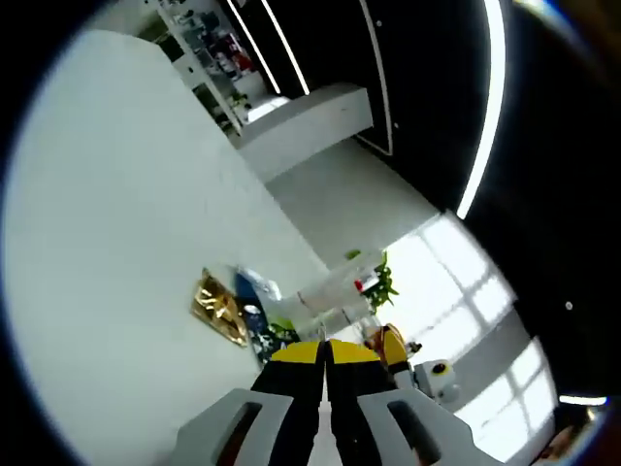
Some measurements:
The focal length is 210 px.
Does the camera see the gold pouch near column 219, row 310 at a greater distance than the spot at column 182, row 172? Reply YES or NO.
NO
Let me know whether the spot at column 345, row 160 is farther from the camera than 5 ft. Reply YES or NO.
YES
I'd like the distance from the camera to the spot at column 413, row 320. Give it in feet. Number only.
7.0
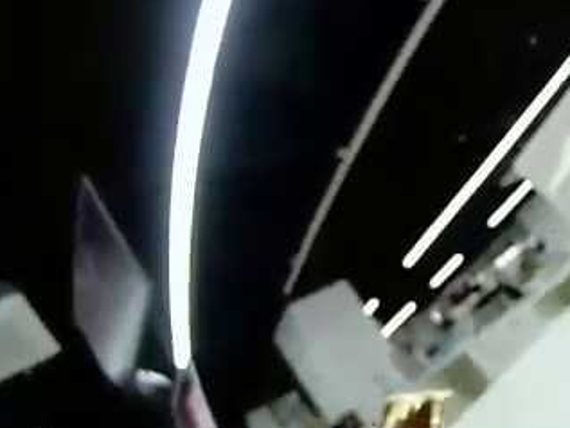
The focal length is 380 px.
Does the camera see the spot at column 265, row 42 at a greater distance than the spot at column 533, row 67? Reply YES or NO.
NO
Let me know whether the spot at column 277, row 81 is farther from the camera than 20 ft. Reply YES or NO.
NO
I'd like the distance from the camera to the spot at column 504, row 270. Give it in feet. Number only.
13.0
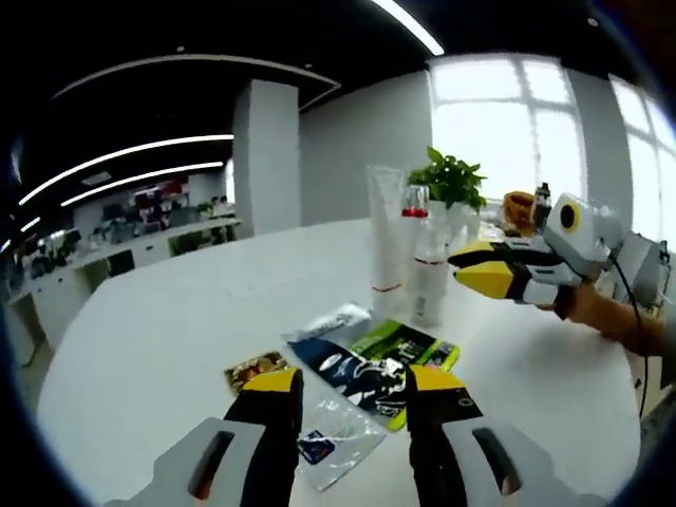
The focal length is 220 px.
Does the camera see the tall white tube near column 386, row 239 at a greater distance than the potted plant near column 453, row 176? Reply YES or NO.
NO
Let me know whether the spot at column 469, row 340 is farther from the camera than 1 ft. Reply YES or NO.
NO
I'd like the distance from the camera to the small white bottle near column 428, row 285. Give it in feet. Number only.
0.8
